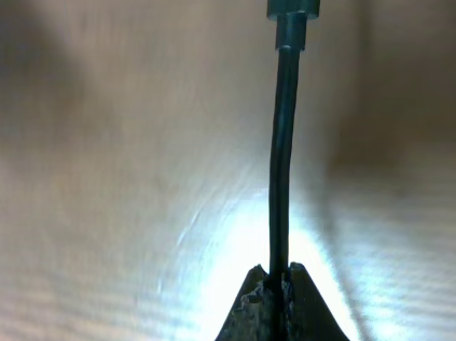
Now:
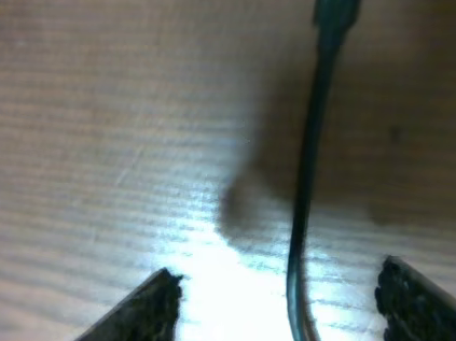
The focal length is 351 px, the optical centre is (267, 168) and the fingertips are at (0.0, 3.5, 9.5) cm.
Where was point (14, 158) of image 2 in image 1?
[101, 225]
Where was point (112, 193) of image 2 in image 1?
[175, 249]
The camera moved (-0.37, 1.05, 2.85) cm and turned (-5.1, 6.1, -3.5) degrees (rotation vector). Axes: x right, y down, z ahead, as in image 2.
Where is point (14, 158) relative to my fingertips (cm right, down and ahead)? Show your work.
In image 1: (101, 225)
Lens distortion: small
Corrected for the turn = (101, 225) rotated by (5.1, -6.1, 3.5) degrees = (52, 184)
Parallax in x = 52 - 14 = 38 px
Pixels from centre = 52 - 267 = -215 px
Depth = (focal length * move right - pixels from centre * move ahead) / parallax = (351 * (-0.37) - (-215) * 2.85) / 38 = (-129.87 - (-612.75)) / 38 = 482.88 / 38 = 12.7 cm
Right of the camera ≈ -9.3 cm
Down from the camera ≈ -0.3 cm
Offset = (right, down, depth) - fingertips = (-9.3, -0.3, 12.7) - (0.0, 3.5, 9.5) = (-9.3, -3.8, 3.2) cm
Would the fingertips close on that exact spot? no
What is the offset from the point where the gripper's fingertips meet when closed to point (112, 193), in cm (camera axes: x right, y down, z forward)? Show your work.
In image 1: (175, 249)
Lens distortion: small
Corrected for the turn = (175, 249) rotated by (5.1, -6.1, 3.5) degrees = (132, 212)
Parallax in x = 132 - 112 = 20 px
Pixels from centre = 132 - 267 = -135 px
Depth = (focal length * move right - pixels from centre * move ahead) / parallax = (351 * (-0.37) - (-135) * 2.85) / 20 = (-129.87 - (-384.75)) / 20 = 254.88 / 20 = 12.7 cm
Right of the camera = (x - centre x) * depth / focal length = (112 - 267) * 12.7 / 351 = -5.6 cm
Down from the camera = (y - centre y) * depth / focal length = (193 - 168) * 12.7 / 351 = 0.9 cm
Offset = (right, down, depth) - fingertips = (-5.6, 0.9, 12.7) - (0.0, 3.5, 9.5) = (-5.6, -2.6, 3.2) cm
Would the fingertips close on that exact spot? no
